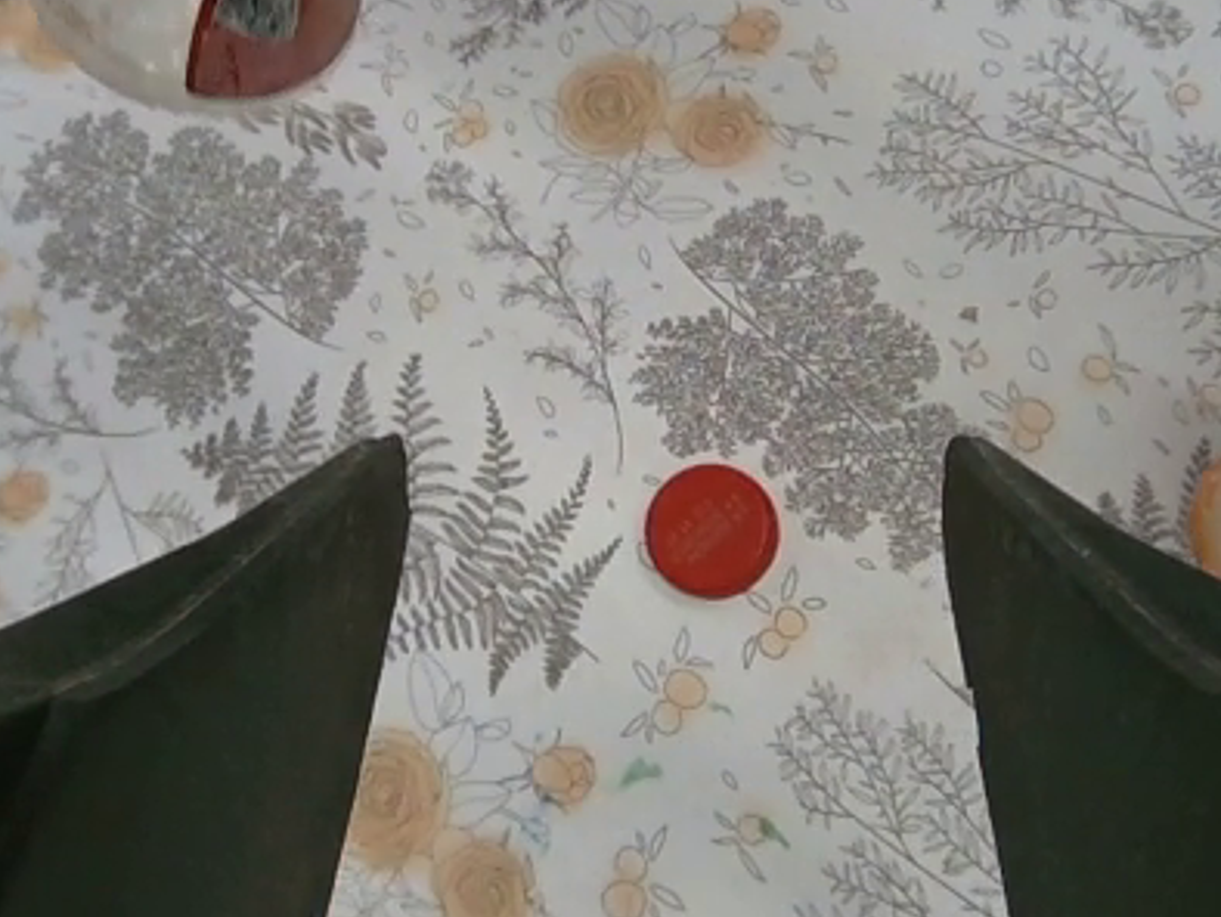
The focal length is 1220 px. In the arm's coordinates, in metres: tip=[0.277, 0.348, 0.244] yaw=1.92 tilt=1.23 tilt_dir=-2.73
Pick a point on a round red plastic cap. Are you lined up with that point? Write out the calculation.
Round red plastic cap: pixel (714, 515)
Where the gripper would land if lowered vertically: (837, 639)
Gap right in the image: about -0.033 m
Gap up in the image: about 0.037 m
Image right, in the arm's axes = (cos(yaw), sin(yaw)) = (cos(1.92), sin(1.92)) = (-0.342, 0.940)
Image up, in the arm's axes = (-sin(yaw), cos(yaw)) = (-0.940, -0.342)
Move = gap right * image right + gap up * image up = -0.033 * (-0.342, 0.940) + 0.037 * (-0.940, -0.342) = (-0.023, -0.044) m
New position = tip + move = (0.277, 0.348) + (-0.023, -0.044) = (0.254, 0.304) m
Distance to move = sqrt((-0.023)^2 + (-0.044)^2) = 0.050 m
Lined up (within 0.02 m)? 0.050 >= 0.02, so no
